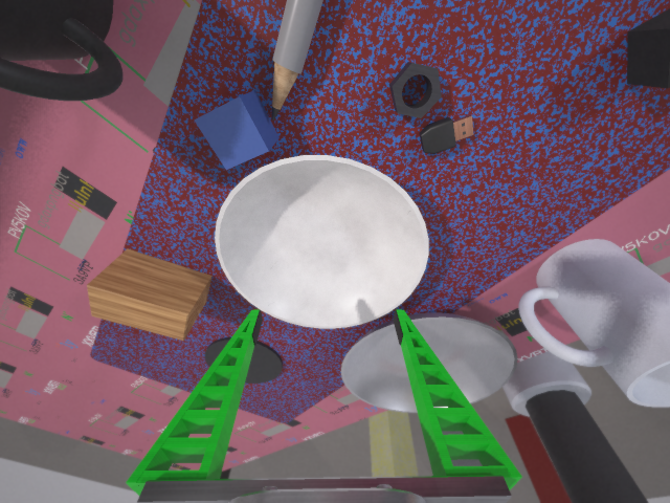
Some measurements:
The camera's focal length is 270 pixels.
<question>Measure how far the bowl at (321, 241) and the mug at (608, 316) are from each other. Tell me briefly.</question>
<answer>About 20.8 cm.</answer>
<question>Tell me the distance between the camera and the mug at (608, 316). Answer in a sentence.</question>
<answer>Its depth is about 18.4 cm.</answer>
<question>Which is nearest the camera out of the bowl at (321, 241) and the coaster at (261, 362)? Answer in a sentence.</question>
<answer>That's the bowl.</answer>
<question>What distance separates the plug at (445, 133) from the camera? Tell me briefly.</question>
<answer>Roughly 17.4 cm from the viewpoint.</answer>
